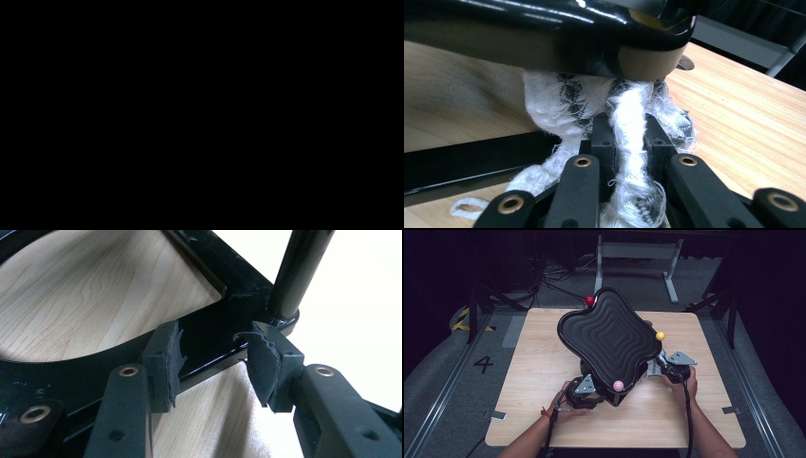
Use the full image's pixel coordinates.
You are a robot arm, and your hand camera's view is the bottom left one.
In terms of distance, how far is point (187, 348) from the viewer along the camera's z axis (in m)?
0.10

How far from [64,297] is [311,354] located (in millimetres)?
181

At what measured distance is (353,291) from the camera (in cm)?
14.8

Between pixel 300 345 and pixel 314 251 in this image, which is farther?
pixel 300 345

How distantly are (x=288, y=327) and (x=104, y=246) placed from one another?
18.1 centimetres

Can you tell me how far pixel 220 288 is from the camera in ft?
0.48

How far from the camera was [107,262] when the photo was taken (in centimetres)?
18.0

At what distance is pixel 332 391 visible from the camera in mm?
62

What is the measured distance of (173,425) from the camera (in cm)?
10.5

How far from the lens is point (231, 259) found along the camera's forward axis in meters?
0.16

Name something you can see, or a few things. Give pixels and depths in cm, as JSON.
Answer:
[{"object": "flat black base bar", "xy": [208, 348], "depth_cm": 10.2}, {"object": "upright black leg", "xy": [294, 273], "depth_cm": 9.0}]

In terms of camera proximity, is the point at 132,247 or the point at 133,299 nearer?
the point at 133,299

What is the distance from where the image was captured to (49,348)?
13.4cm

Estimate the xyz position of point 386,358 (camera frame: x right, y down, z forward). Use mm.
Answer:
(108, 9, 119)

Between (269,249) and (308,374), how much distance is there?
0.14 meters

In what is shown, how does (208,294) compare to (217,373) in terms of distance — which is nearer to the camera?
(217,373)

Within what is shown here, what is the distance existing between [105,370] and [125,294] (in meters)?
0.08

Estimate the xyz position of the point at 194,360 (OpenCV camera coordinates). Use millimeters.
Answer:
(-3, 8, 98)
